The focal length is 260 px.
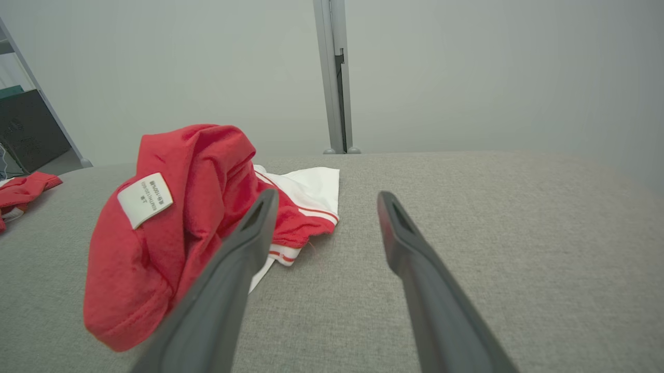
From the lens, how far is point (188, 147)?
0.17 metres

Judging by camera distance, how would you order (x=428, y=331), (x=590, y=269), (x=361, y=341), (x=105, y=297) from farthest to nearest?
(x=590, y=269)
(x=361, y=341)
(x=105, y=297)
(x=428, y=331)

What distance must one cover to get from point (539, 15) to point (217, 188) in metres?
0.68

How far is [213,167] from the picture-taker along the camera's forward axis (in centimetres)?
18.3

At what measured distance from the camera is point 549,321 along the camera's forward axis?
0.17 meters

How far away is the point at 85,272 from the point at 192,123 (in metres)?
0.61

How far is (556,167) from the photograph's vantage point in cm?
32.8

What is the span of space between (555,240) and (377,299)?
0.17 meters

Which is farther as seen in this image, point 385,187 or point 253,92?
point 253,92

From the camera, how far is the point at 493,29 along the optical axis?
0.52 metres

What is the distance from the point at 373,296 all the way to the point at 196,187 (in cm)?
15.3

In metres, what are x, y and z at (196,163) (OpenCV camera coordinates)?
(-0.093, -0.013, 0.175)

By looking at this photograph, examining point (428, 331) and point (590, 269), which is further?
point (590, 269)

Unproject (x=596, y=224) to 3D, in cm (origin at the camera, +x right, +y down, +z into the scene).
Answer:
(25.6, 4.0, 23.4)

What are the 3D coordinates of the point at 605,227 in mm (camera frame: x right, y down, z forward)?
(261, 43, 230)

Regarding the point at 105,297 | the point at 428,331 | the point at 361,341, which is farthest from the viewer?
the point at 361,341

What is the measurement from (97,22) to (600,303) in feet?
3.53

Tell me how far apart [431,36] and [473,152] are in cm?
30.8

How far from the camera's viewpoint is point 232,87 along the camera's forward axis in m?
0.68

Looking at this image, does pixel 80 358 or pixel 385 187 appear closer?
pixel 80 358

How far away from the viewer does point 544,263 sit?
20.3cm

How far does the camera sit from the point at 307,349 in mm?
169

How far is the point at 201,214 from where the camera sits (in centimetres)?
17.0
